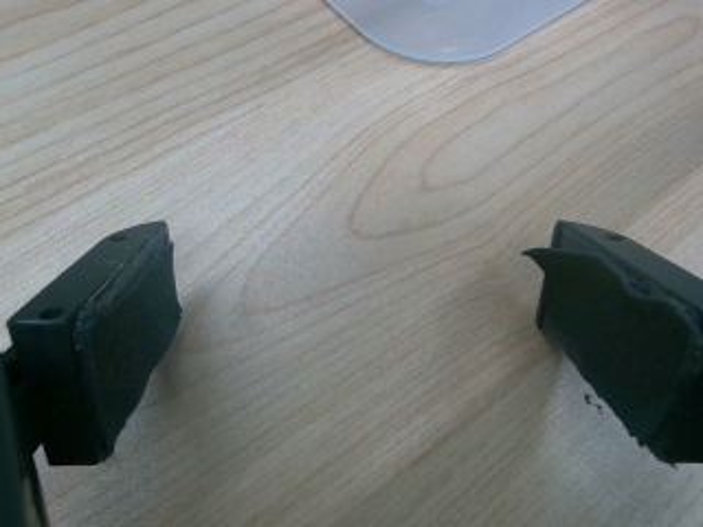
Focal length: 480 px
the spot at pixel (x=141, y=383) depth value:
7.5 cm
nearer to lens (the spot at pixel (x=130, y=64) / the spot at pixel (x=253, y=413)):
the spot at pixel (x=253, y=413)
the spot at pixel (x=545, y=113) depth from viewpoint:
12.9 cm
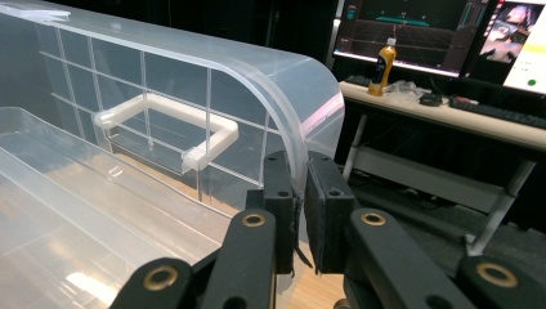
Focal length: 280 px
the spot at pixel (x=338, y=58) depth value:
151.5 cm
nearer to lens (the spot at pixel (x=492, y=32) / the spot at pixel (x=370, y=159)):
the spot at pixel (x=492, y=32)
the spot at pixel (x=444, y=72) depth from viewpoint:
130.9 cm
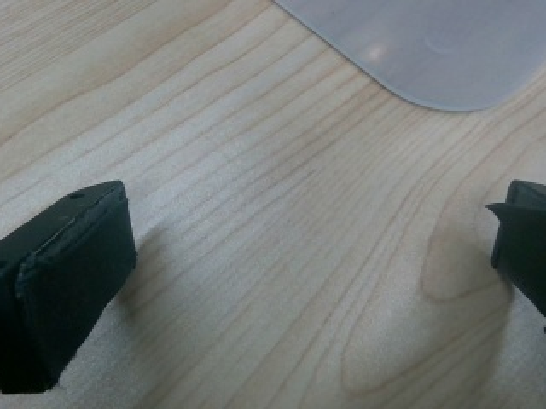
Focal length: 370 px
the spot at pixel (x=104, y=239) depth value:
7.5 cm
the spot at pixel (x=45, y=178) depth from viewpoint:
10.7 cm
